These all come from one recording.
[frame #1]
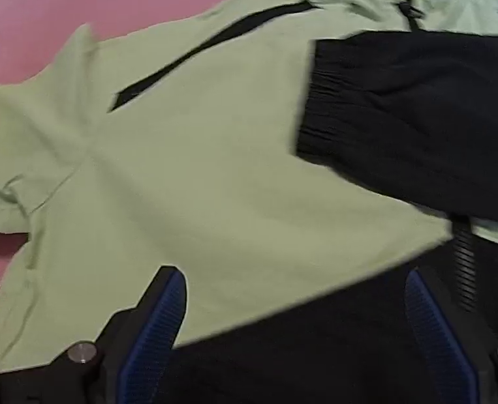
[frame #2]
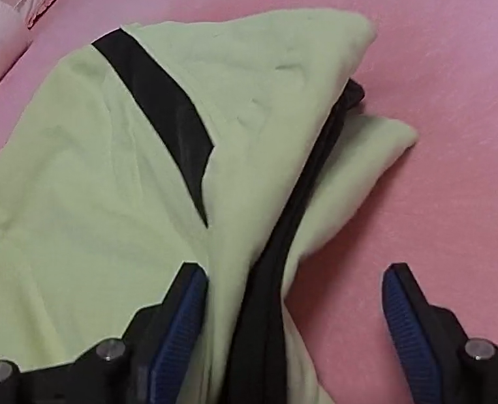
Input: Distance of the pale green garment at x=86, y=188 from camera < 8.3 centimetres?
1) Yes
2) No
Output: 2
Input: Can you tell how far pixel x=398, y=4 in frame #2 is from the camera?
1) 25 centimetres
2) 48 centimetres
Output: 1
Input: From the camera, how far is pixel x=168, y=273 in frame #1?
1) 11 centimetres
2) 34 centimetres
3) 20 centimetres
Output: 1
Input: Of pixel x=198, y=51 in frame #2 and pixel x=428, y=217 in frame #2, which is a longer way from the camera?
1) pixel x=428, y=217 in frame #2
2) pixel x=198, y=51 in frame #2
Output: 2
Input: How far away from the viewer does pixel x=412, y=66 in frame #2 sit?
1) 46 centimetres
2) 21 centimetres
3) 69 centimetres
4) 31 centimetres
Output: 2
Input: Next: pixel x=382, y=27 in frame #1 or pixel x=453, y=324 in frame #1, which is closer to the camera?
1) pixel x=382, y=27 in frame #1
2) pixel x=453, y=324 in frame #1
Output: 2
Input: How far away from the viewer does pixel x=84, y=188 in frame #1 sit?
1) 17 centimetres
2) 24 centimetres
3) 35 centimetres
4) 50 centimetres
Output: 2
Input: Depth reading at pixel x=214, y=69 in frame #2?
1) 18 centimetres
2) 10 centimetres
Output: 1
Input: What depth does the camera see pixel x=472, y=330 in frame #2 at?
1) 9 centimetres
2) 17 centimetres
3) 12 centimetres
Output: 3
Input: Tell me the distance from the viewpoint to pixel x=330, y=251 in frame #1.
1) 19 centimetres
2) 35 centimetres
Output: 1
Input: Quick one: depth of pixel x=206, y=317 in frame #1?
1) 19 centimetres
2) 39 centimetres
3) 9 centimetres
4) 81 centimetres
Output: 1
